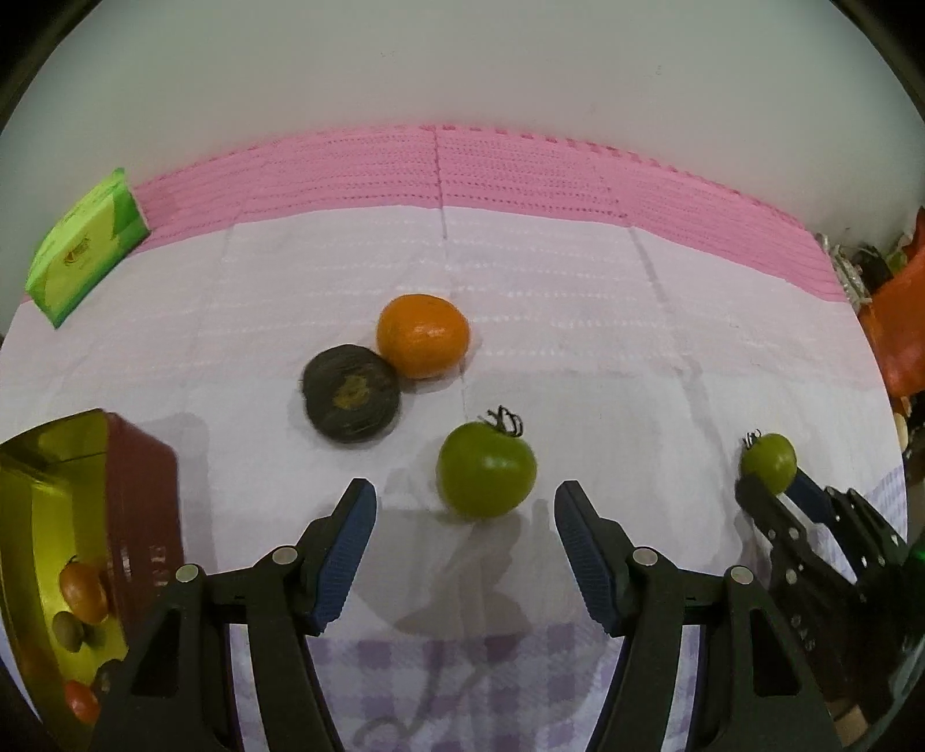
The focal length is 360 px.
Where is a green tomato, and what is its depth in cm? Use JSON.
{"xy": [486, 468], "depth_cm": 11.8}
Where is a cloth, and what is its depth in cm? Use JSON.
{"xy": [637, 351], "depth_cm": 18.3}
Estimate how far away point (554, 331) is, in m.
0.182
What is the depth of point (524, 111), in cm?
26.7
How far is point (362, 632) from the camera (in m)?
0.112
